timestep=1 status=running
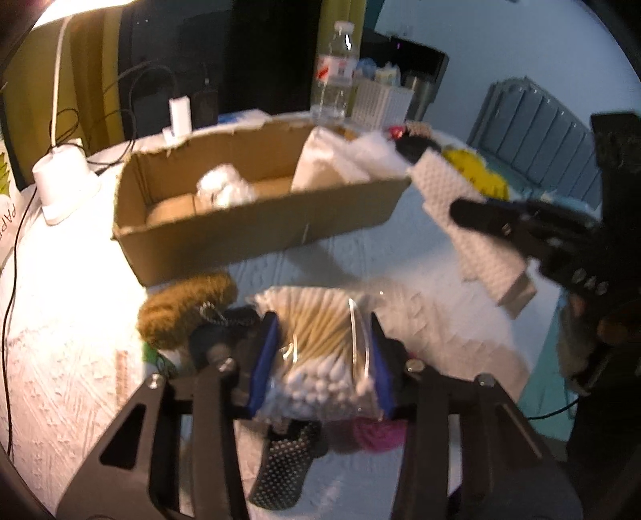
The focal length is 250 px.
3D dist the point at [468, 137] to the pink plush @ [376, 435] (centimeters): 229.8
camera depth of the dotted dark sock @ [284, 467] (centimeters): 8.6
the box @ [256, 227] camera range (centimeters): 17.1
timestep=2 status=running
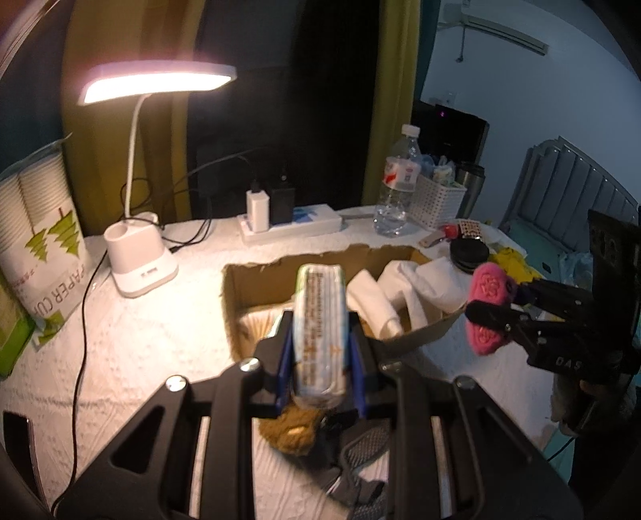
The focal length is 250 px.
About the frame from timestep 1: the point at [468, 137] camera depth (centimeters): 164.5
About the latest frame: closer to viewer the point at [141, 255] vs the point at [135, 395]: point at [135, 395]
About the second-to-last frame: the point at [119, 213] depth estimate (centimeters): 13.2
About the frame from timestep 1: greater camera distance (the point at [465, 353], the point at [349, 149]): point at [349, 149]
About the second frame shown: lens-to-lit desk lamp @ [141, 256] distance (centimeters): 28.7
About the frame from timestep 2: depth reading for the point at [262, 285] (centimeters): 27.8
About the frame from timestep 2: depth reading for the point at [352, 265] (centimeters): 31.3
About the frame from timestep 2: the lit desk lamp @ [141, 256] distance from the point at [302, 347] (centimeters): 31.8
